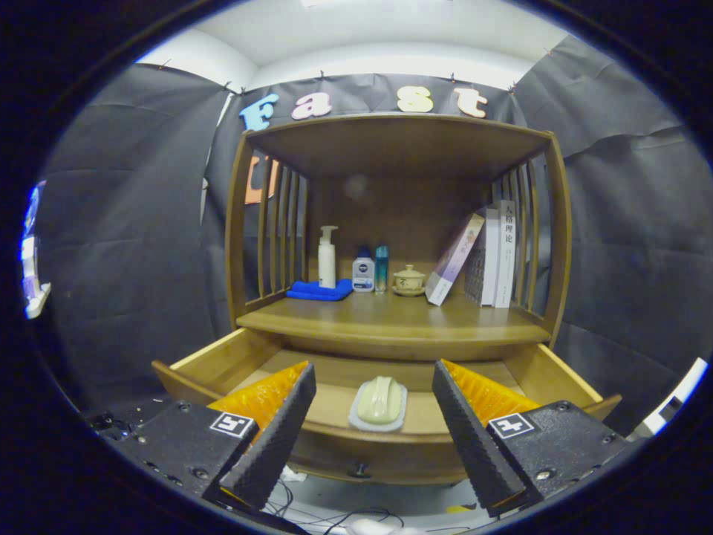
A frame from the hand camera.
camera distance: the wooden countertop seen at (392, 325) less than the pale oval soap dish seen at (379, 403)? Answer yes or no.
No
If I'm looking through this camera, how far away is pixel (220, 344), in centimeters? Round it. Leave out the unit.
31
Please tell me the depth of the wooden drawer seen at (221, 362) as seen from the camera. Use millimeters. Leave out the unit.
303
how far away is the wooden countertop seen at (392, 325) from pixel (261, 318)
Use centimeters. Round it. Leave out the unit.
23
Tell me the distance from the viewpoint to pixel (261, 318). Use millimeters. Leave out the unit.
395
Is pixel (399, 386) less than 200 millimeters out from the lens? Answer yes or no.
No
